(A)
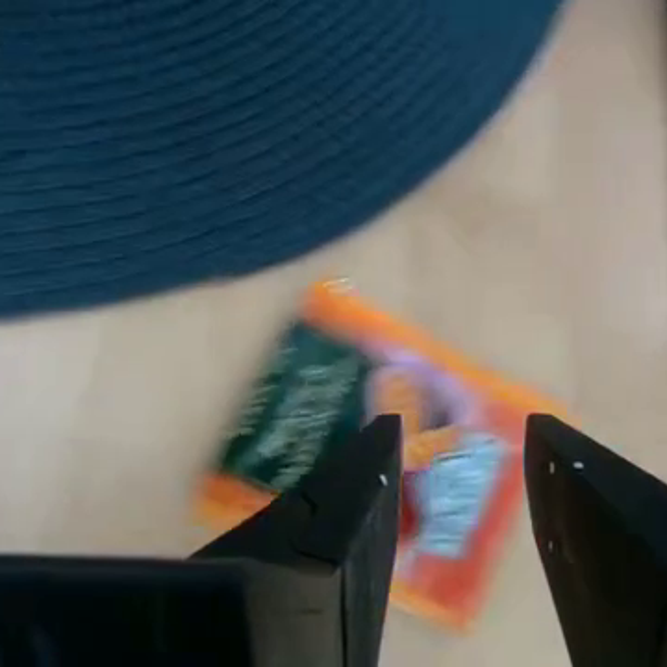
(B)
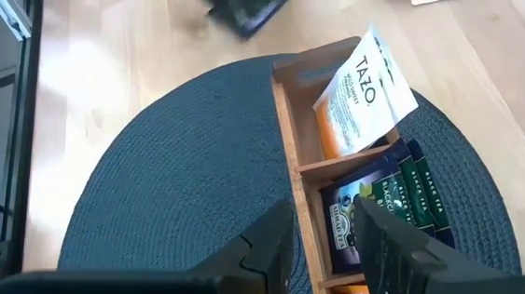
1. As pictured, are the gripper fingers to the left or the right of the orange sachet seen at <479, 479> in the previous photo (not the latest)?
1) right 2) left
2
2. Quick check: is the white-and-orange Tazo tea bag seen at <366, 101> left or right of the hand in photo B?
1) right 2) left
1
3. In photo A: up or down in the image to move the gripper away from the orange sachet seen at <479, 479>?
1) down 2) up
2
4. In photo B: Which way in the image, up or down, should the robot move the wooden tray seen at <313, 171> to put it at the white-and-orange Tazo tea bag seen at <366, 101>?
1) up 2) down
1
